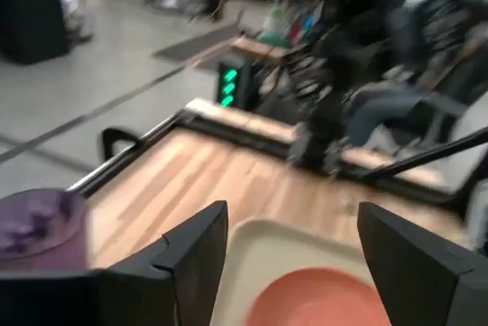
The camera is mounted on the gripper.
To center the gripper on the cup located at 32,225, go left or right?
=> Left.
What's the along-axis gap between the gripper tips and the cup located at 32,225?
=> Roughly 16.5 centimetres.
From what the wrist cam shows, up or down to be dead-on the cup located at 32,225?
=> Down.
